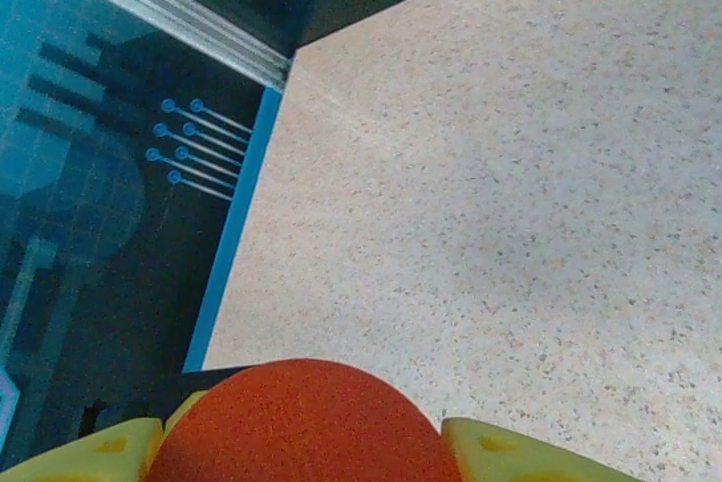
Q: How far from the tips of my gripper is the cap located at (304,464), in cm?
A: 1.7 centimetres
